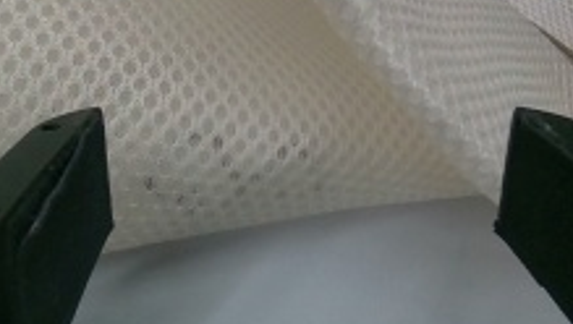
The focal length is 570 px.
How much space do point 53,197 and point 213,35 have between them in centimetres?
8.6

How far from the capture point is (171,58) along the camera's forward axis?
14.0 cm

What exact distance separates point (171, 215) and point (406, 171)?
68 millimetres

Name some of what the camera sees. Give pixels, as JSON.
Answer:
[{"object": "mesh cloth", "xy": [90, 16]}]

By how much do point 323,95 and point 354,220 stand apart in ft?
0.130

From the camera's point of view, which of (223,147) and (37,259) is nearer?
(37,259)

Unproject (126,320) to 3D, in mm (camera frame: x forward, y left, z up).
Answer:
(135, 38, -37)

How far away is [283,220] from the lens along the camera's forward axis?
161 mm

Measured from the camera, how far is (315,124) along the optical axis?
0.147 m

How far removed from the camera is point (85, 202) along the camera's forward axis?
0.281ft

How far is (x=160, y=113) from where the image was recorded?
126 millimetres

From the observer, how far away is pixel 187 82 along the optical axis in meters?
0.139

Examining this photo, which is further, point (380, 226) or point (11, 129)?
point (380, 226)

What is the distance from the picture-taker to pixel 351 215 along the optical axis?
16.9 cm

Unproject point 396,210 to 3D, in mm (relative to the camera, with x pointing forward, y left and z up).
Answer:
(175, -33, -14)

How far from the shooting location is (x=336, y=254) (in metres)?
0.161

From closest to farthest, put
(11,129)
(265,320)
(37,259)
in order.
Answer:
1. (37,259)
2. (11,129)
3. (265,320)

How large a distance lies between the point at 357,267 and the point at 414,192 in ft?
0.092
